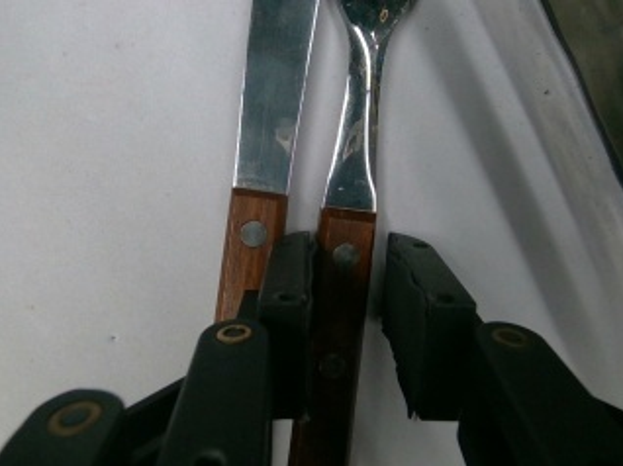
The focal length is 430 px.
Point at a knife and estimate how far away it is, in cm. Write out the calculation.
Pixel: (249, 214)
Edge pixels: (238, 156), (290, 163)
Size in the image = sqrt((290 - 238)^2 + (163 - 156)^2) = 52 px
True size ≈ 1.2 cm
Distance = focal length * true size / size in the image = 430 * 1.2 / 52 = 9.9 cm
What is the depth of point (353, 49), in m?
0.099
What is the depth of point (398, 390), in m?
0.111
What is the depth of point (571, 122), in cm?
10.3
